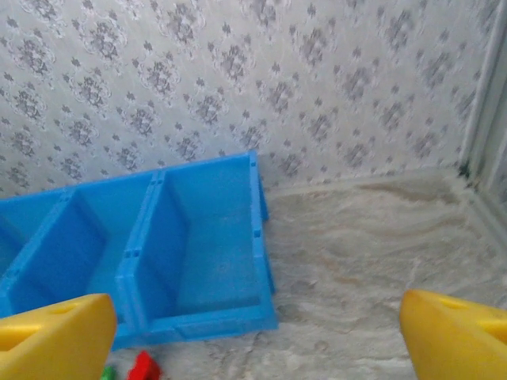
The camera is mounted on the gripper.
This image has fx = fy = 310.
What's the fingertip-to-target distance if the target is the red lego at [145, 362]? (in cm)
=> roughly 30.9cm
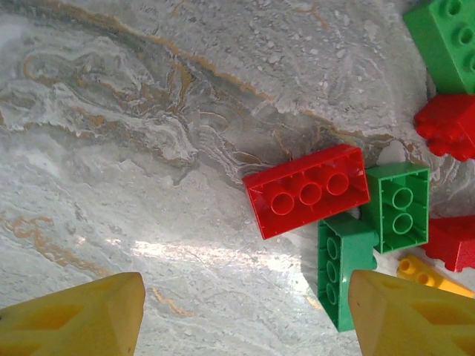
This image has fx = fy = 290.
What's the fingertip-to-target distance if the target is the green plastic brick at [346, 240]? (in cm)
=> roughly 8.3cm
